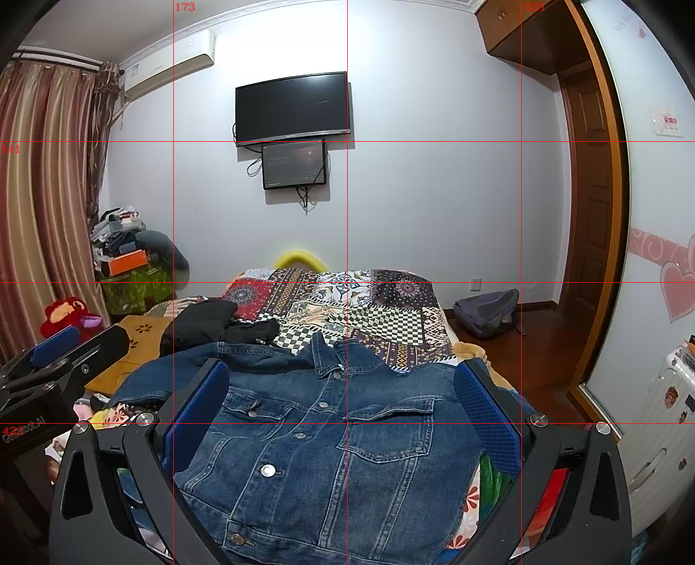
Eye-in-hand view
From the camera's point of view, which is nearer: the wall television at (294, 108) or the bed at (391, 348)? the bed
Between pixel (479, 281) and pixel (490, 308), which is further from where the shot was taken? pixel (479, 281)
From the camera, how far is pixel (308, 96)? around 4.3 ft
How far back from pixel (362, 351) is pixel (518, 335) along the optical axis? around 3.1 ft
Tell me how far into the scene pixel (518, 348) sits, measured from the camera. around 4.5 ft
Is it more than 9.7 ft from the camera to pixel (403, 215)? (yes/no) no
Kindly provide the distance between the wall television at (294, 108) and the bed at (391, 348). around 4.8 ft
